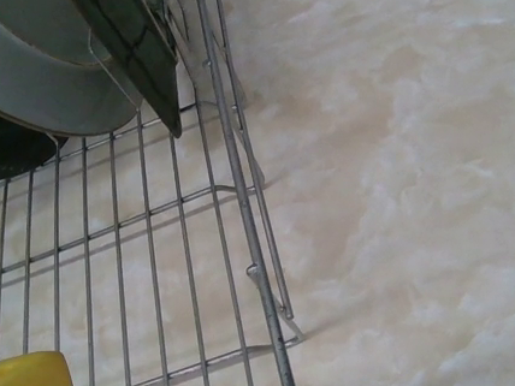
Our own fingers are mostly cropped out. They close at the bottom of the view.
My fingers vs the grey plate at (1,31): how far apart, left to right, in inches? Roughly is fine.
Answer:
7 in to the left
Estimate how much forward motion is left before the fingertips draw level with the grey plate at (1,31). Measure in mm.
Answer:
232 mm
